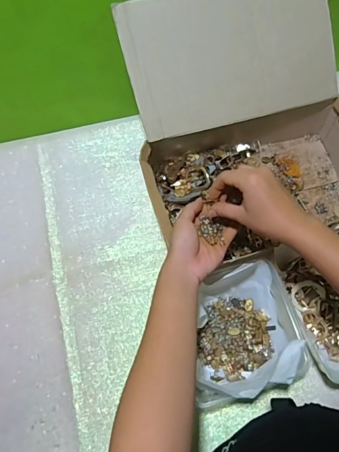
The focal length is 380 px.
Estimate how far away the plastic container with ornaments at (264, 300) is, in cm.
51.3
